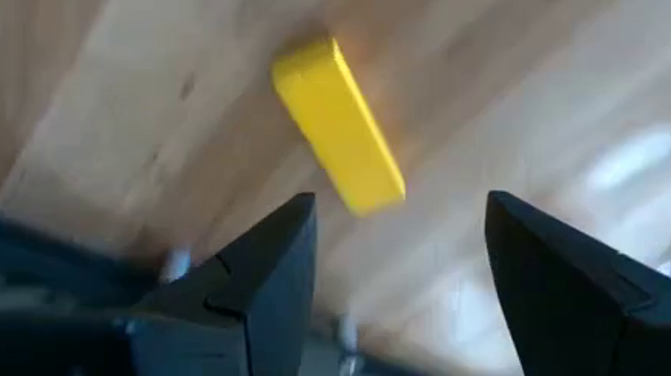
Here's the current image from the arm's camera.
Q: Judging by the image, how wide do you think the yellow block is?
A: 2.6 centimetres.
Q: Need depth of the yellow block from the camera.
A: 17.7 centimetres.
